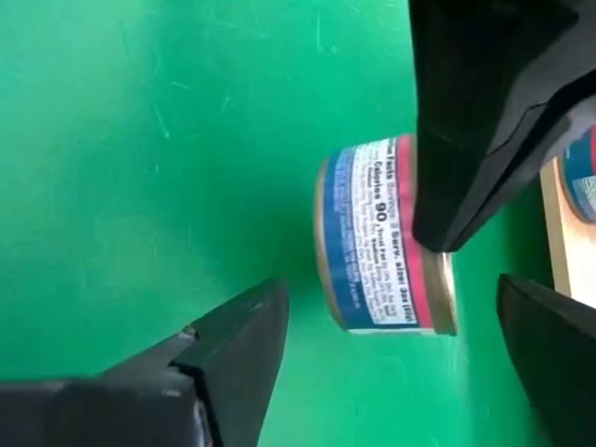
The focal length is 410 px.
1. Is the gold-topped tin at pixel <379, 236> within 1.7 cm of the gripper's line of approach? True or false?
true
2. How far forward, along the gripper's axis, is the gold-topped tin from the tips of the jaws? (in cm)
2.6 cm
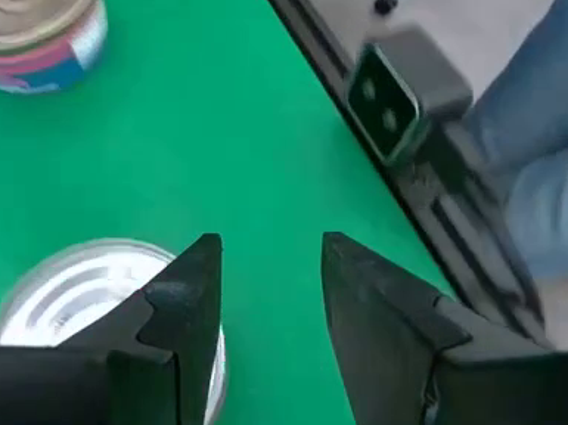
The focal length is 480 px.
3. Is the silver-topped tin at pixel <86, 307> within 5 cm of the gripper's line of approach? True or false?
false
4. How far forward, along the gripper's axis, is the silver-topped tin at pixel <86, 307> from the tips of the jaws? (in cm)
4.6 cm
